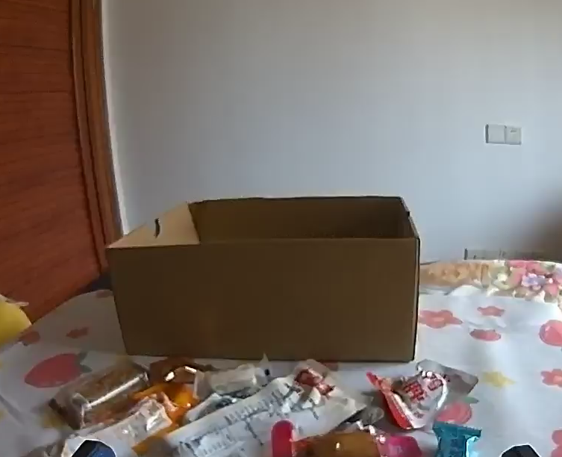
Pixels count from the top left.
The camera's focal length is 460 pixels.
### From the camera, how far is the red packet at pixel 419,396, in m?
Roughly 0.337 m.

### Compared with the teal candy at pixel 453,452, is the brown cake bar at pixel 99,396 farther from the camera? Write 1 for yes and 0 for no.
1

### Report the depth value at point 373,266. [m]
Roughly 0.388 m.

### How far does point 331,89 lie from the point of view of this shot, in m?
Roughly 2.032 m.

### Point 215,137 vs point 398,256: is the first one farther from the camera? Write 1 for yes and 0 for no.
1

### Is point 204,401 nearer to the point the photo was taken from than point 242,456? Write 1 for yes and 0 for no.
0

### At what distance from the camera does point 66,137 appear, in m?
Roughly 1.190 m.

